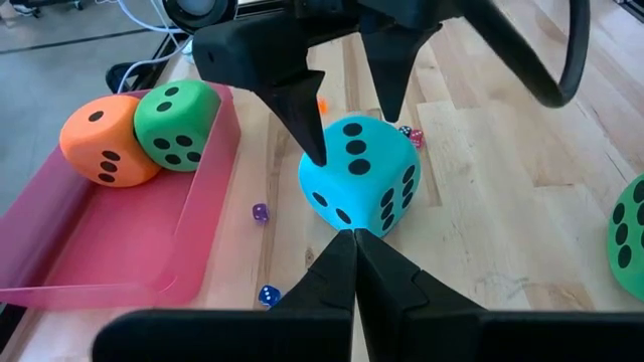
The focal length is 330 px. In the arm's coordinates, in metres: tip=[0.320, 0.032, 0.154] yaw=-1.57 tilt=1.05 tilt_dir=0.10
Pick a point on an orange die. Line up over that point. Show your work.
Orange die: at (102, 142)
Going straight down, the gripper lands at: (377, 354)
Offset right in the image ~ -0.262 m
Offset up in the image ~ 0.191 m
Image right, in the arm's axes = (cos(yaw), sin(yaw)) = (cos(-1.57), sin(-1.57)) = (0.001, -1.000)
Image up, in the arm's axes = (-sin(yaw), cos(yaw)) = (1.000, 0.001)
Move = offset right * image right + offset up * image up = -0.262 * (0.001, -1.000) + 0.191 * (1.000, 0.001) = (0.191, 0.262) m
Goal = tip + move = (0.320, 0.032) + (0.191, 0.262) = (0.511, 0.294) m
Length of the move = sqrt(0.191**2 + 0.262**2) = 0.324 m
Lined up to begin with (within 0.02 m)? 0.324 >= 0.02, so no
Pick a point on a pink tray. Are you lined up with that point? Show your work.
Pink tray: at (122, 252)
Going straight down, the gripper lands at: (377, 354)
Offset right in the image ~ -0.251 m
Offset up in the image ~ 0.101 m
Image right, in the arm's axes = (cos(yaw), sin(yaw)) = (cos(-1.57), sin(-1.57)) = (0.001, -1.000)
Image up, in the arm's axes = (-sin(yaw), cos(yaw)) = (1.000, 0.001)
Move = offset right * image right + offset up * image up = -0.251 * (0.001, -1.000) + 0.101 * (1.000, 0.001) = (0.101, 0.251) m
Goal = tip + move = (0.320, 0.032) + (0.101, 0.251) = (0.421, 0.283) m
Length of the move = sqrt(0.101**2 + 0.251**2) = 0.271 m
Lined up (within 0.02 m)? 0.271 >= 0.02, so no
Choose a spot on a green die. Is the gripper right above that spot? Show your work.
Green die: at (179, 124)
Going straight down, the gripper lands at: (377, 354)
Offset right in the image ~ -0.181 m
Offset up in the image ~ 0.207 m
Image right, in the arm's axes = (cos(yaw), sin(yaw)) = (cos(-1.57), sin(-1.57)) = (0.001, -1.000)
Image up, in the arm's axes = (-sin(yaw), cos(yaw)) = (1.000, 0.001)
Move = offset right * image right + offset up * image up = -0.181 * (0.001, -1.000) + 0.207 * (1.000, 0.001) = (0.207, 0.181) m
Goal = tip + move = (0.320, 0.032) + (0.207, 0.181) = (0.527, 0.213) m
Length of the move = sqrt(0.207**2 + 0.181**2) = 0.275 m
Lined up (within 0.02 m)? 0.275 >= 0.02, so no
